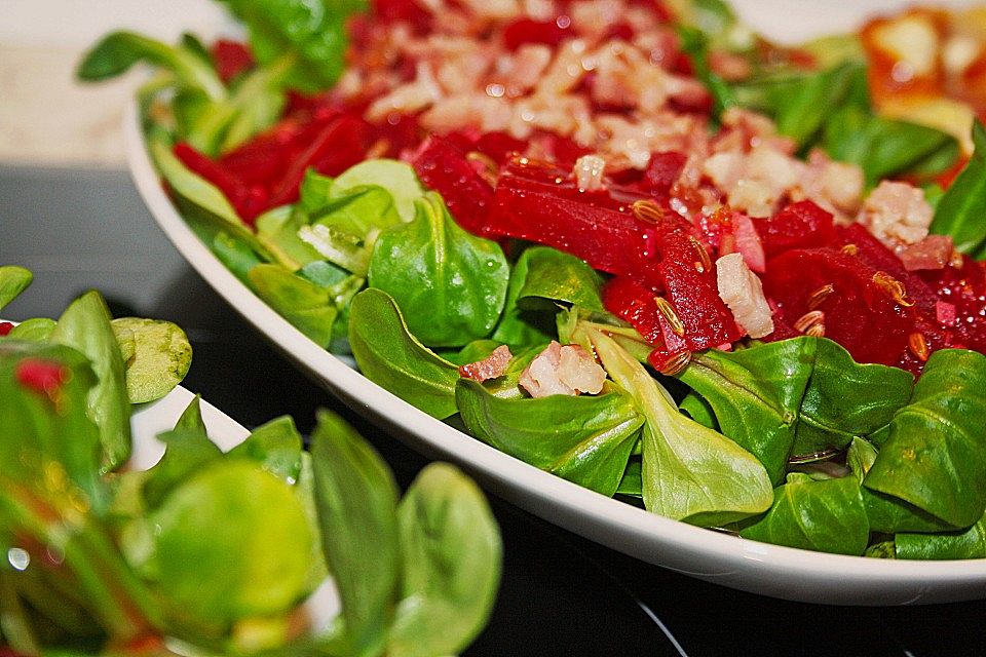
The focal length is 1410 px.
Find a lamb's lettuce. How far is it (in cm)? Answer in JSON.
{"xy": [685, 454], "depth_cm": 24.7}
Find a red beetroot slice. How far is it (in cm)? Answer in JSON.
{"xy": [572, 222], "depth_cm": 27.0}
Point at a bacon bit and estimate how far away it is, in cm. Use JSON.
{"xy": [563, 372], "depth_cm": 25.4}
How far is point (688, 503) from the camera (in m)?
0.243
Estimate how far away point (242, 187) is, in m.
0.323
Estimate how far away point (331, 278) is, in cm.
28.6
